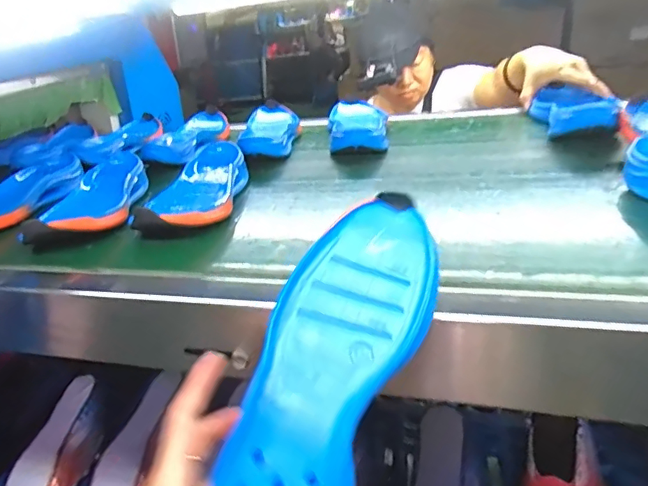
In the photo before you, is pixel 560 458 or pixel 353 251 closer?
pixel 353 251

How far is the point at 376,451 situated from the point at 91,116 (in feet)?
2.909

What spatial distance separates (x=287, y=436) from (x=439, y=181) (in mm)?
414

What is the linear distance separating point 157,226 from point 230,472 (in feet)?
0.958

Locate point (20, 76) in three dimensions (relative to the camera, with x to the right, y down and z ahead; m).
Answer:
(-0.498, -0.276, 0.756)

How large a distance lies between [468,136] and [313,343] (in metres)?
0.569

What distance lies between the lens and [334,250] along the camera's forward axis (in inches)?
15.72

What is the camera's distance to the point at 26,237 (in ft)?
1.659

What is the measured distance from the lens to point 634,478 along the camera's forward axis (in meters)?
0.790

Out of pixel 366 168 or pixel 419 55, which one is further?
pixel 419 55

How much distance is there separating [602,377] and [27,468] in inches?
32.57

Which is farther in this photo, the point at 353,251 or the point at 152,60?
the point at 152,60

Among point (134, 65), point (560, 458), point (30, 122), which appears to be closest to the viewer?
point (560, 458)

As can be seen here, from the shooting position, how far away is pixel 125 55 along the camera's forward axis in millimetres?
976

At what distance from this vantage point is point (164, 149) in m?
0.819

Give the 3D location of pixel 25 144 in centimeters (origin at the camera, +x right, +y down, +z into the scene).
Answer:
(-56.3, -18.8, 87.4)

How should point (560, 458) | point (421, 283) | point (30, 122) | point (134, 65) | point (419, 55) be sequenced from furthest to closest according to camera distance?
point (419, 55)
point (134, 65)
point (30, 122)
point (560, 458)
point (421, 283)

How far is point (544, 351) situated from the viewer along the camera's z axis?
0.811 metres

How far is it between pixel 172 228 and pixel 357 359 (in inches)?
10.92

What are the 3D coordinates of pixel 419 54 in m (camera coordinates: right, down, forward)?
(0.213, -0.442, 1.238)

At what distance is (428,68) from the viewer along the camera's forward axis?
4.150ft

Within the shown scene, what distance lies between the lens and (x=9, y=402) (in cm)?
84.9

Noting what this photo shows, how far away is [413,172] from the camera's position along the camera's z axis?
0.708 m
